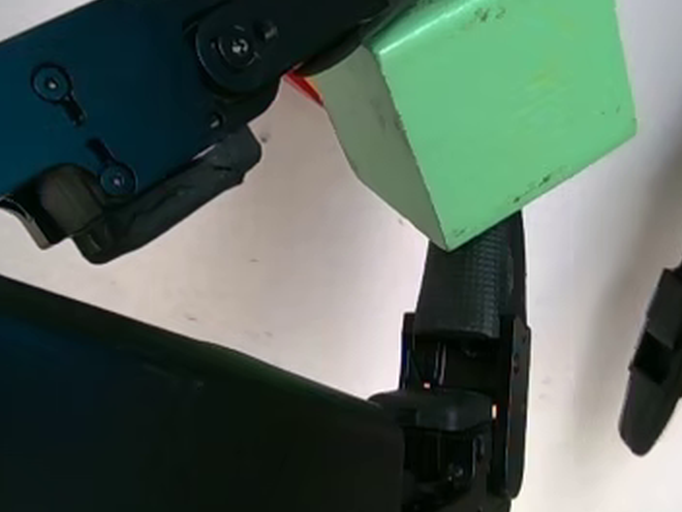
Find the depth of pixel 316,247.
Around 32.1 cm
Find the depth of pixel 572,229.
Around 37.4 cm
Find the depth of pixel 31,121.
Around 7.7 cm
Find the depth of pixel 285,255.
Around 31.7 cm
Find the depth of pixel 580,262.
Around 38.6 cm
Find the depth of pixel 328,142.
Around 30.0 cm
